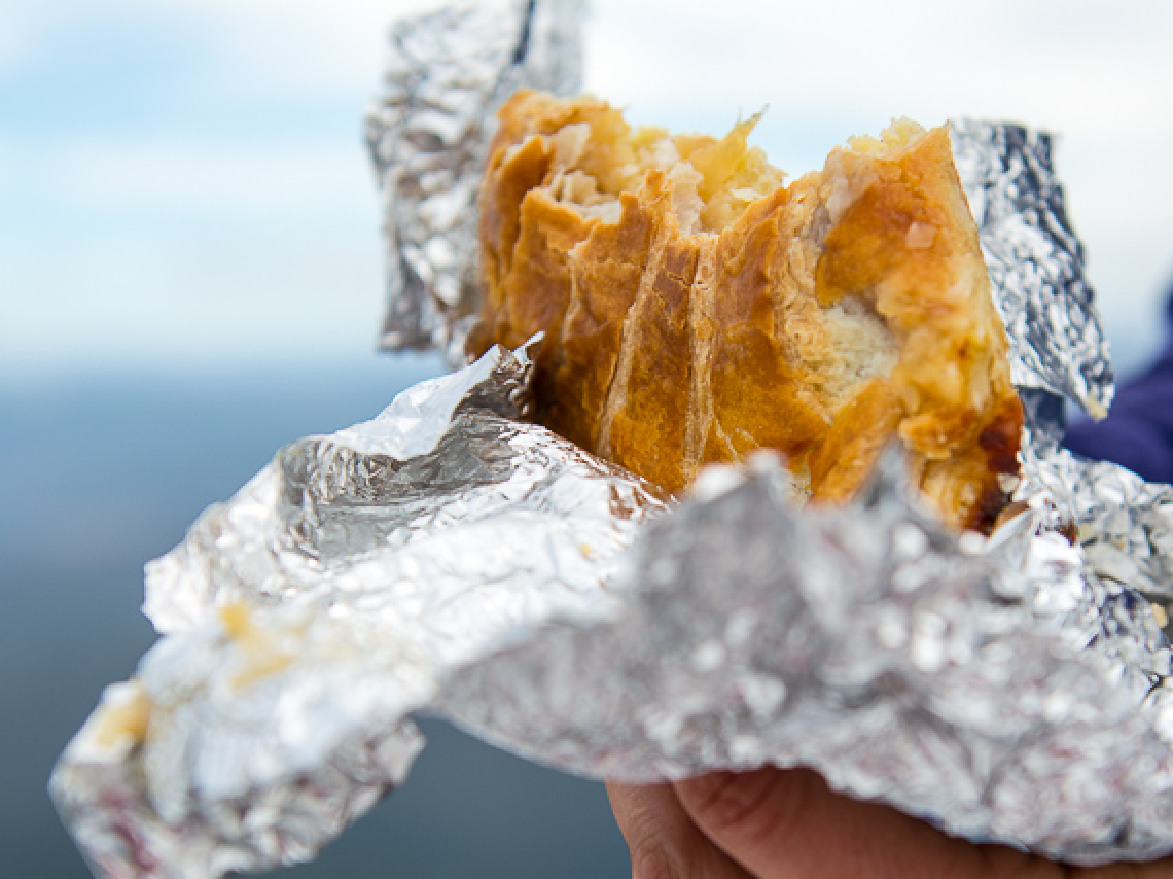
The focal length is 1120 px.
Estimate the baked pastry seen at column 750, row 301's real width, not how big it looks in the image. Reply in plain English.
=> About 0.08 meters, judging by the image.
